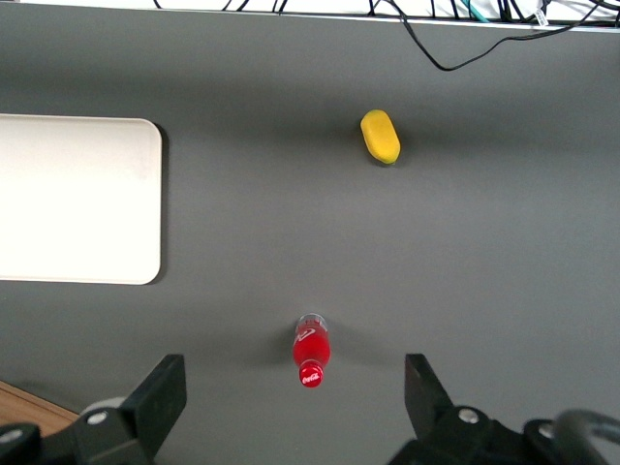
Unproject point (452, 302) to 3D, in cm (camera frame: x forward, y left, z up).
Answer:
(62.3, -23.1, -11.7)

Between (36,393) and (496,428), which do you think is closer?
(496,428)

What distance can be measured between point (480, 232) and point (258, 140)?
1.295 ft

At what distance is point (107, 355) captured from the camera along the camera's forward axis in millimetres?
619

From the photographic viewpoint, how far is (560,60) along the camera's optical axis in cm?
60.6

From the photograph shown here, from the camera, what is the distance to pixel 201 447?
2.067 ft

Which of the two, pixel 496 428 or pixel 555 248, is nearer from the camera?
pixel 496 428

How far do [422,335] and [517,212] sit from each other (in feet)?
0.850

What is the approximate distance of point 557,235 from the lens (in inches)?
24.41

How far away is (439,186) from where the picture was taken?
61.3 cm

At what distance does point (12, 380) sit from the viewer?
0.619m

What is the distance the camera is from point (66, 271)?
61.0 cm

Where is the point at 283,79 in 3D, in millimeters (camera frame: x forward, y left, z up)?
(600, 51, 247)

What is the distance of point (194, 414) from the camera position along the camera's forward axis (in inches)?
24.68

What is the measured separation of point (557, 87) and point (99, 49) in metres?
0.747

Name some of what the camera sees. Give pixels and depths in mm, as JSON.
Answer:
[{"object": "coke bottle", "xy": [312, 351], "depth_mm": 480}, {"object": "tray", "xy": [77, 198], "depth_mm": 604}]

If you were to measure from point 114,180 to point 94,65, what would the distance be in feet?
0.613
